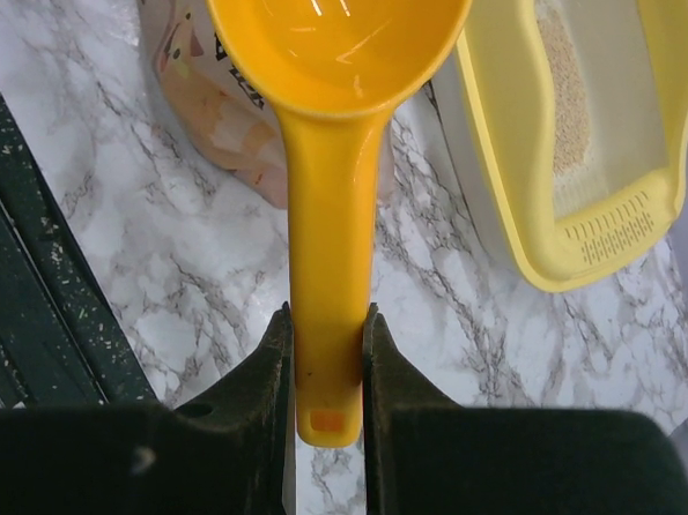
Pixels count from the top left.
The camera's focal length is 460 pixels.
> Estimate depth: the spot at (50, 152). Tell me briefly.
Around 14.2 in.
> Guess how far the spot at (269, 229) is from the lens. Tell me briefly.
Depth: 16.9 in.
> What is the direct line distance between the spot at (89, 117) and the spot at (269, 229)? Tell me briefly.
About 6.8 in, straight-line.
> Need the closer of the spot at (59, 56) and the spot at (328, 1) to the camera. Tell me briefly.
Pretty sure it's the spot at (328, 1).
